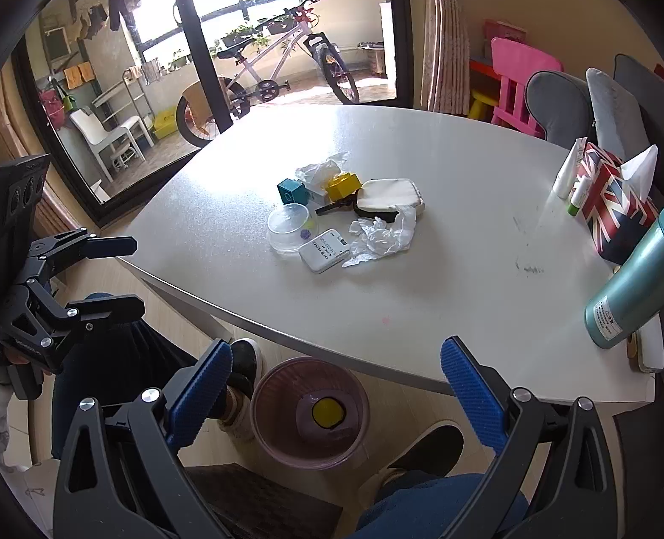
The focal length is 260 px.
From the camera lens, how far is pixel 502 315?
0.206 metres

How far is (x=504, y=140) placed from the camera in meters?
0.387

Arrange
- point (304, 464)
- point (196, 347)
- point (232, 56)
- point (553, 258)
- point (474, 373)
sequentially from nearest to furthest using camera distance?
1. point (474, 373)
2. point (553, 258)
3. point (304, 464)
4. point (196, 347)
5. point (232, 56)

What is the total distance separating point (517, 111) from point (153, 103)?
3.271 m

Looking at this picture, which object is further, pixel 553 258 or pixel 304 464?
pixel 304 464

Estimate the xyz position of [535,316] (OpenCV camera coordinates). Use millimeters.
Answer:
(200, 47, 197)

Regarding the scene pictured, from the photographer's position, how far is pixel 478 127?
1.375 ft

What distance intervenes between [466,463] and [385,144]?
0.725m

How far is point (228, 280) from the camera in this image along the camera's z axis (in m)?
0.277

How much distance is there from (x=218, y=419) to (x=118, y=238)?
52.7 cm

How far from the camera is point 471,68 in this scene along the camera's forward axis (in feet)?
3.009

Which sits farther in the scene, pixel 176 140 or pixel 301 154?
pixel 176 140

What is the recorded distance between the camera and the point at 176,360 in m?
0.343

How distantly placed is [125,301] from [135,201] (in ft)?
5.545

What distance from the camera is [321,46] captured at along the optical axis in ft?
3.940

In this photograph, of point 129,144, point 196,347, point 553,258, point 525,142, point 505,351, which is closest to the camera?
point 505,351

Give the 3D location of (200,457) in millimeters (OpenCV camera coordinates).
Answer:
(-370, 527, 519)

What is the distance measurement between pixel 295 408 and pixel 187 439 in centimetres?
57.3

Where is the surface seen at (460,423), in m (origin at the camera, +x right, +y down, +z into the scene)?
(0.315, 0.380, 0.502)

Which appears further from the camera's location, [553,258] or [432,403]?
[432,403]

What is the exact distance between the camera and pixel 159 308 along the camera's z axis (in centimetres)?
84.5

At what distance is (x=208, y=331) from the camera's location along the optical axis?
2.113ft

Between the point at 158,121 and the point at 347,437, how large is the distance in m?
3.217
